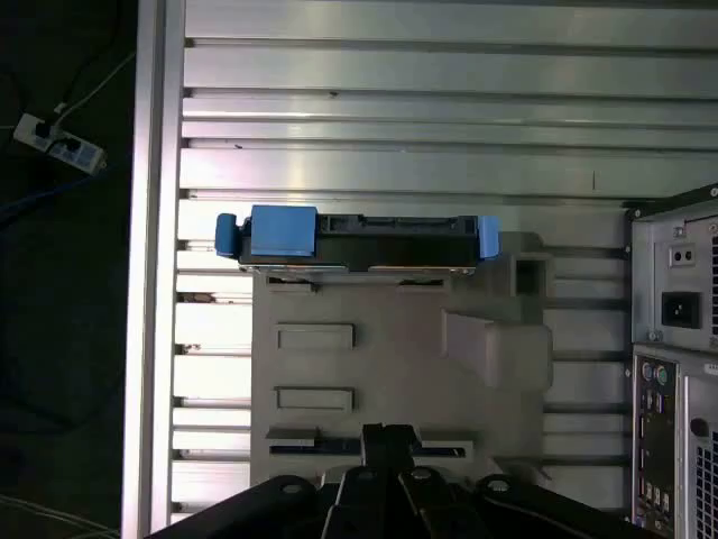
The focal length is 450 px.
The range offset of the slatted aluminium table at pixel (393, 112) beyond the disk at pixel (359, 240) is sixteen centimetres.
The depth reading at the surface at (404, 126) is thirty-four centimetres.
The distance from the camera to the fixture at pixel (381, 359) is thirty-three centimetres.
